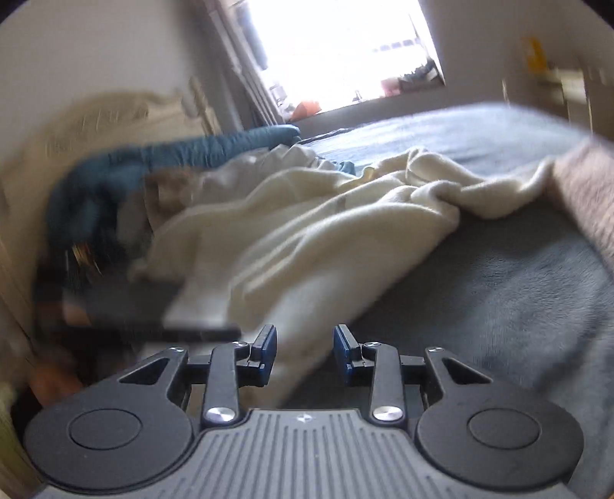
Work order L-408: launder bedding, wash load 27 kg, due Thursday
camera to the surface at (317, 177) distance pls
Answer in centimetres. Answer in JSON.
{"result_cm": 50.1}

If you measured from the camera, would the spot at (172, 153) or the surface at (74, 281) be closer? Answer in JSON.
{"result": "surface at (74, 281)"}

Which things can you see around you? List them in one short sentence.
I can see a bed with a blue-grey cover, a cream fleece item, a bunched teal cover, a pale headboard, a window and my black gripper.

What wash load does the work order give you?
27 kg

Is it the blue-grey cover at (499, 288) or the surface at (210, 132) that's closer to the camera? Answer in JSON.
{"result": "blue-grey cover at (499, 288)"}

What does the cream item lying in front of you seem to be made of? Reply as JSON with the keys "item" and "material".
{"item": "cream item", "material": "soft fleece-like fabric"}

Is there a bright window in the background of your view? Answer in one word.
Yes

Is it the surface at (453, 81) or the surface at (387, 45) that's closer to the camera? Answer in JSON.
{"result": "surface at (453, 81)"}

